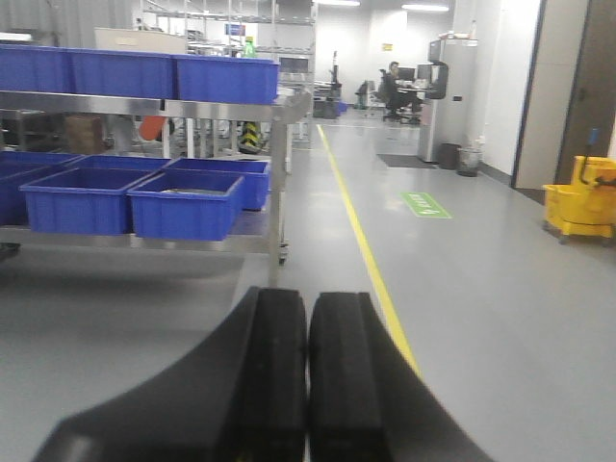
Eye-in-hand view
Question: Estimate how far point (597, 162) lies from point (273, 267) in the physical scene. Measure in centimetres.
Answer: 225.7 cm

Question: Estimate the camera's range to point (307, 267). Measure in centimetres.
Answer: 246.1 cm

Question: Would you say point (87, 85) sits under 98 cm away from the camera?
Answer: no

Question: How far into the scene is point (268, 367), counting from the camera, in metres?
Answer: 0.087 m

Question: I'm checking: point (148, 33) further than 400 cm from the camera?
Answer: no

